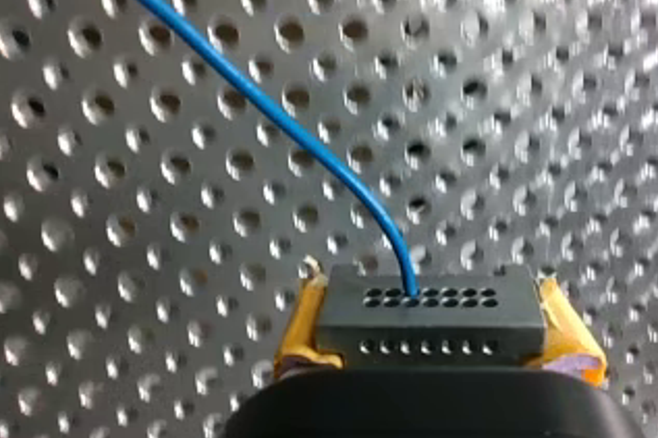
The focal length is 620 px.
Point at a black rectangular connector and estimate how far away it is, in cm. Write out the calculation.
Position in the image: (432, 308)
Opposite edges: (318, 315), (542, 315)
Size in pixels = 542 - 318 = 224 px
Actual size ≈ 4.1 cm
Depth = focal length × actual size / size in pixels = 620 × 4.1 / 224 = 11.3 cm
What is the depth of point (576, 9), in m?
0.212
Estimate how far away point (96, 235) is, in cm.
20.8
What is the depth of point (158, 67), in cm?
19.4
